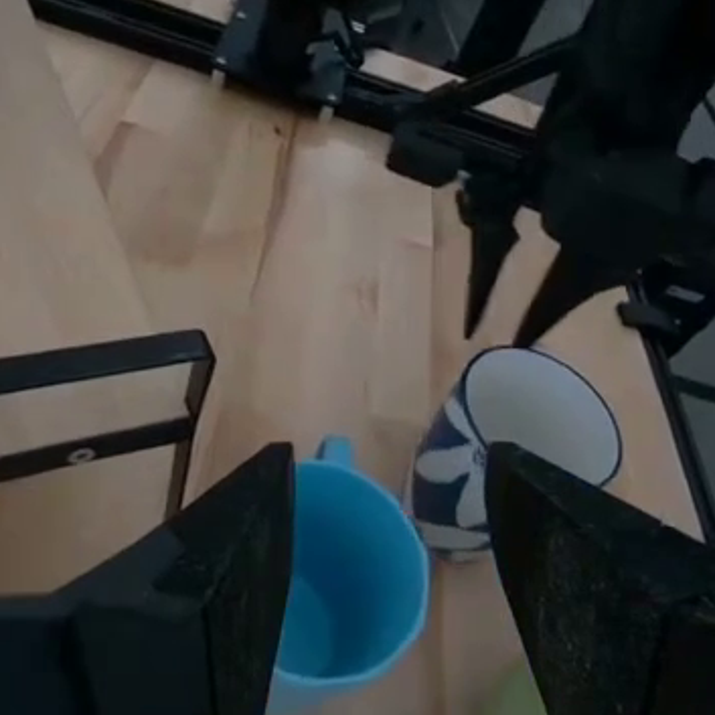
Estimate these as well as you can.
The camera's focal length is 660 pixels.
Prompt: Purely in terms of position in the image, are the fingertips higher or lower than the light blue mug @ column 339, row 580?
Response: In the image, the fingertips appear higher than the light blue mug @ column 339, row 580.

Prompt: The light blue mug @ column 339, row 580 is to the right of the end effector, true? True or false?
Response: false

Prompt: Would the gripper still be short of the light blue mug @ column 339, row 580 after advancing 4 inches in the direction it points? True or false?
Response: true

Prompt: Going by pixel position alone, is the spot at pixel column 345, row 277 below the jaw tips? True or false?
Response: False.

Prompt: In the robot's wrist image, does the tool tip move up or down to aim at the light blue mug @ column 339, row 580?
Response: Should be down.

